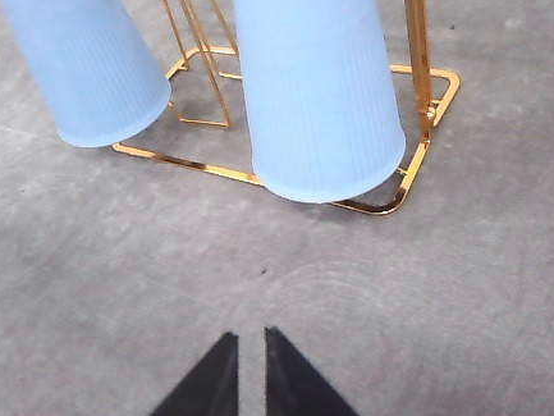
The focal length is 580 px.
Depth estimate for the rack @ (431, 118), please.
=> Roughly 35.3 centimetres.
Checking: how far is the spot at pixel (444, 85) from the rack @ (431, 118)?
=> Looks like 5.3 centimetres.
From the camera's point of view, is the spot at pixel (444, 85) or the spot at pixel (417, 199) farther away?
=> The spot at pixel (444, 85) is the more distant one.
